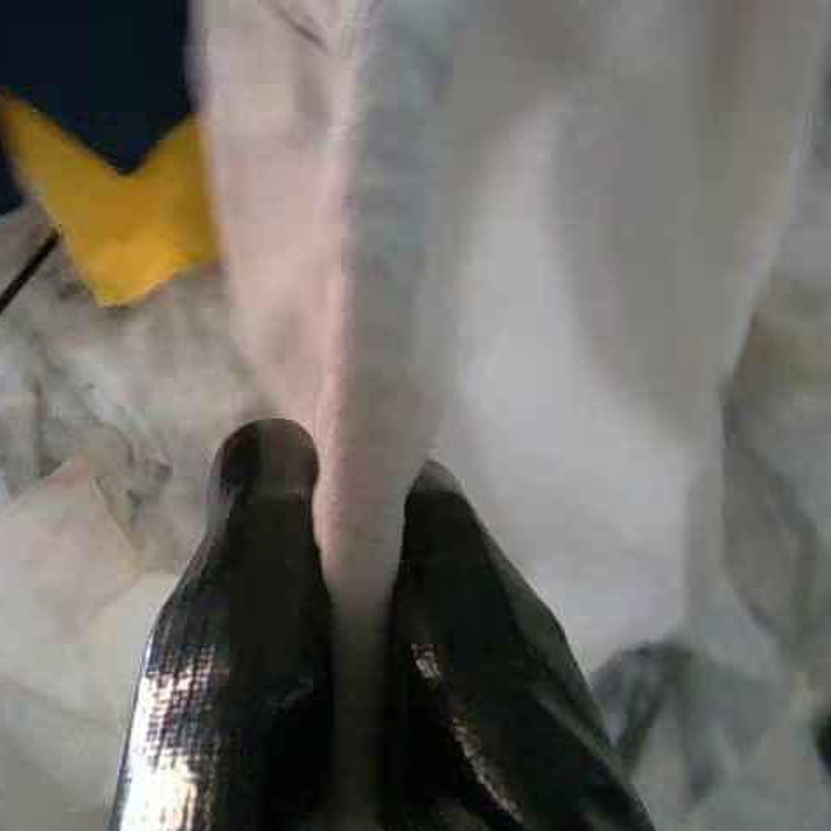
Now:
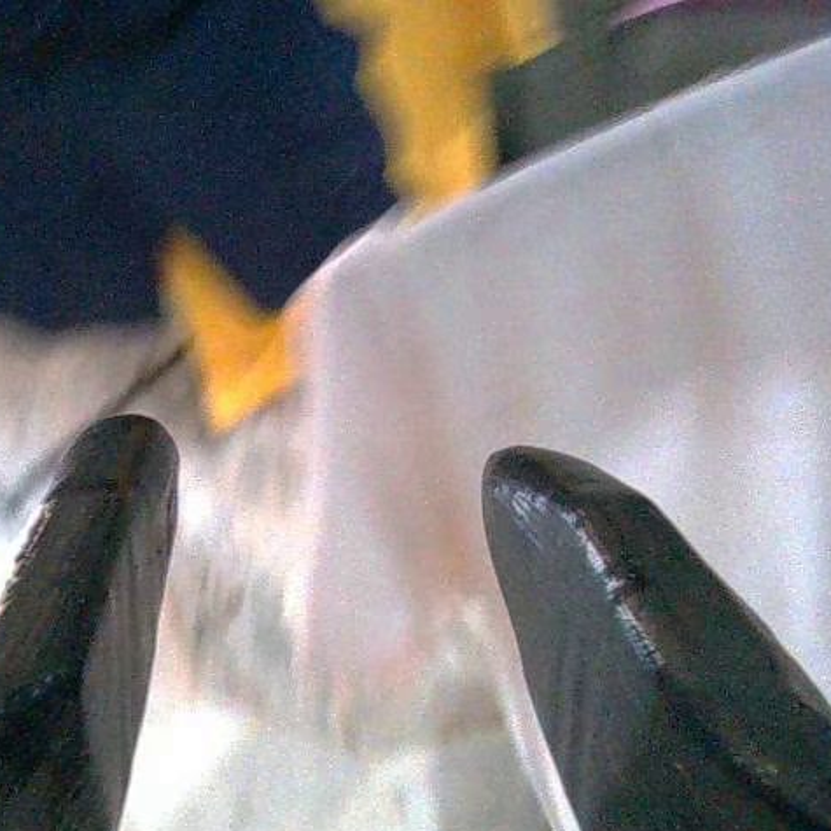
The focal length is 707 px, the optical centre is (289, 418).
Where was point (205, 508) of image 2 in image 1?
[116, 391]
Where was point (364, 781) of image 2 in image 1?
hidden
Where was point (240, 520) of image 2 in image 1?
[157, 395]
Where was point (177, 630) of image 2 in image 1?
[114, 518]
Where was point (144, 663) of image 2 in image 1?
on the gripper
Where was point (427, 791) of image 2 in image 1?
hidden
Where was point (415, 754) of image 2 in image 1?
hidden
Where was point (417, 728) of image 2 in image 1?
hidden
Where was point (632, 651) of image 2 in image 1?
on the gripper
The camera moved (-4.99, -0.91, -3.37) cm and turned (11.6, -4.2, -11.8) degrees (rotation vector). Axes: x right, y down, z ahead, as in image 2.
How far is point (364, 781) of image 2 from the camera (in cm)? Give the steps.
Match in image 1: hidden, so can't triangulate
Depth by eye ≈ 69.7 cm
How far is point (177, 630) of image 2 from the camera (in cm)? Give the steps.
Match in image 1: (114, 518)
Lens distortion: small
Corrected for the turn = (114, 518) rotated by (-11.6, 4.2, 11.8) degrees = (129, 632)
Shift in x = 129 - 177 = -48 px
Pixels from centre = 129 - 289 = -160 px
Depth = (focal length × move right - pixels from centre × move ahead) / shift = (707 × (-4.99) - (-160) × (-3.37)) / (-48) = (-3527.93 - 539.2) / (-48) = -4067.13 / (-48) = 84.7 cm
